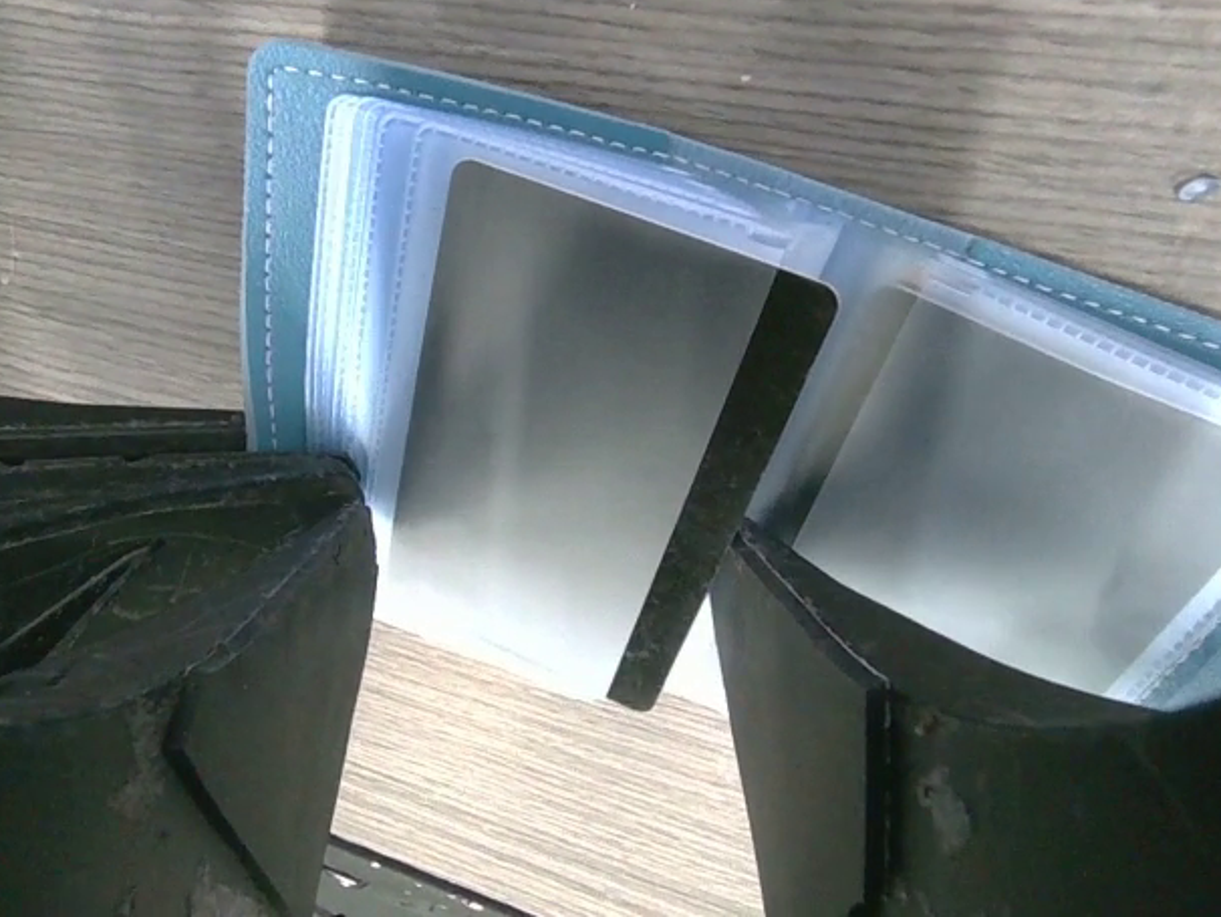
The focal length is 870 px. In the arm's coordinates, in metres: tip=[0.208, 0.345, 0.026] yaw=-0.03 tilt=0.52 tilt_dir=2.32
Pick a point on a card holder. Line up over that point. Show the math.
Card holder: pixel (1072, 462)
Going straight down, the gripper lands at: (541, 534)
Offset right in the image ≈ 0.076 m
Offset up in the image ≈ 0.026 m
Image right, in the arm's axes = (cos(yaw), sin(yaw)) = (cos(-0.03), sin(-0.03)) = (1.000, -0.030)
Image up, in the arm's axes = (-sin(yaw), cos(yaw)) = (0.030, 1.000)
Move = offset right · image right + offset up · image up = 0.076 · (1.000, -0.030) + 0.026 · (0.030, 1.000) = (0.077, 0.024) m
Goal = tip + move = (0.208, 0.345) + (0.077, 0.024) = (0.285, 0.369) m
Length of the move = √(0.077² + 0.024²) = 0.081 m
Lined up before moving (within 0.02 m)? 0.081 ≥ 0.02, so no
